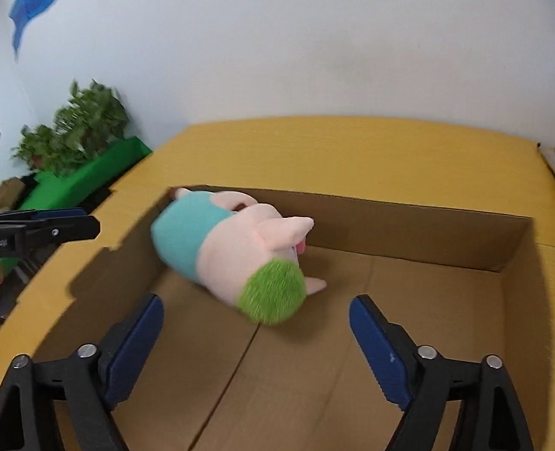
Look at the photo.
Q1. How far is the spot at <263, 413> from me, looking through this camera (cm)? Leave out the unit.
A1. 18.4

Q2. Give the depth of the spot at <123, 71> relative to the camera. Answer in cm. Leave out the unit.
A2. 76.9

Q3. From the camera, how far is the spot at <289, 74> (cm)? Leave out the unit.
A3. 61.1

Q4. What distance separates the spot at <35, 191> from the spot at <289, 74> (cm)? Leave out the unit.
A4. 129.8

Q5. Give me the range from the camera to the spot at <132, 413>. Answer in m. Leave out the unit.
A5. 0.188

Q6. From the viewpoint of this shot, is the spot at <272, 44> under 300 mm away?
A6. no

